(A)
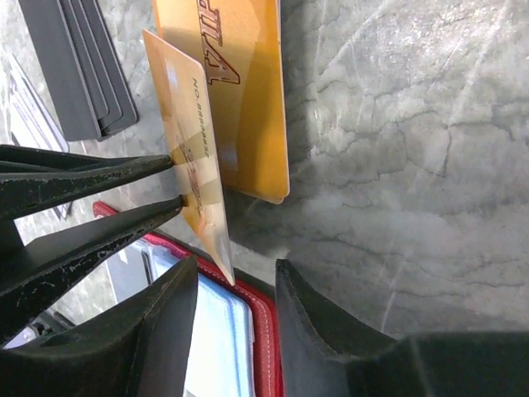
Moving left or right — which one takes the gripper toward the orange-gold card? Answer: left
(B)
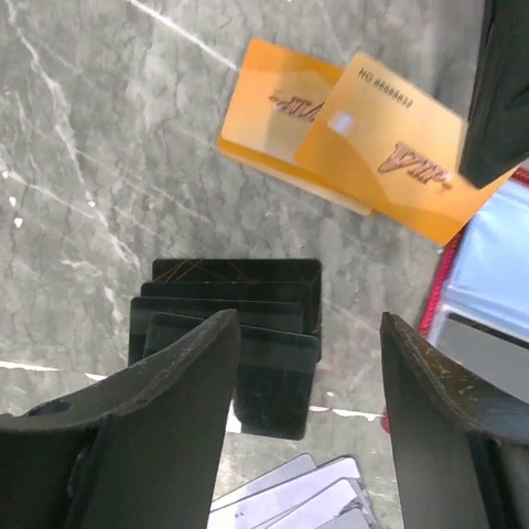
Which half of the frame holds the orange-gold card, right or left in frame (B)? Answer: right
